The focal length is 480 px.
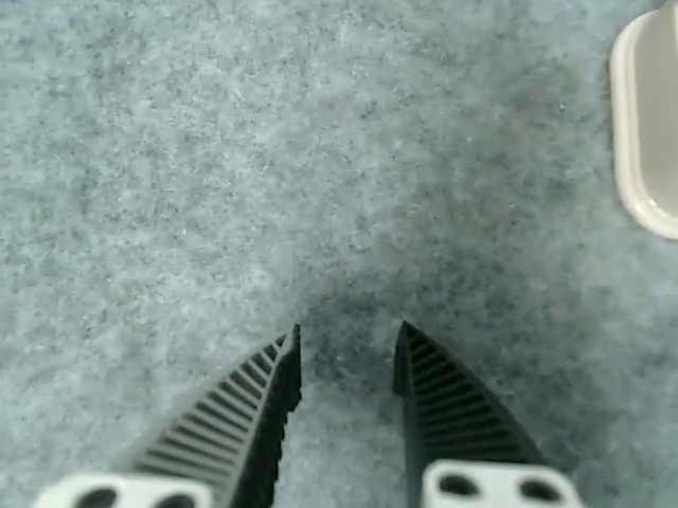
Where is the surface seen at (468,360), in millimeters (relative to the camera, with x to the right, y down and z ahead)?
(38, 30, 137)

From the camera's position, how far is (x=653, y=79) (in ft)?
0.47

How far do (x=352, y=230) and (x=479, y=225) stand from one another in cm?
3.8

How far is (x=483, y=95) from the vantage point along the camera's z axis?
5.80 inches

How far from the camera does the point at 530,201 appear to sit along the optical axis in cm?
14.3

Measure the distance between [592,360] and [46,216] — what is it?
0.17 m

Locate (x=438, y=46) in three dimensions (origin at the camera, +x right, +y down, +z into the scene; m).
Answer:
(0.031, -0.065, 0.150)

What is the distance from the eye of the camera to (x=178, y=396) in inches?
5.38

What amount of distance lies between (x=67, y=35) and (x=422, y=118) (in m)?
0.12

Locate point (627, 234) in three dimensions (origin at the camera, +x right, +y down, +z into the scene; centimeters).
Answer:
(8.5, -0.6, 14.1)

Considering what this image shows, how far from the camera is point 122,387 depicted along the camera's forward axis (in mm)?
138

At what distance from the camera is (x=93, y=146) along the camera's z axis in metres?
0.15

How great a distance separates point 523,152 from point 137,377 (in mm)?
132

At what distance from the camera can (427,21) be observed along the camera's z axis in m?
0.15

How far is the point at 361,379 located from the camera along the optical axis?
13.6cm

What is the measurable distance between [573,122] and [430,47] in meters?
0.05

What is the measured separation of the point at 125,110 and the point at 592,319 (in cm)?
15.3

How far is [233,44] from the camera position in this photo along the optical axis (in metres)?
0.15
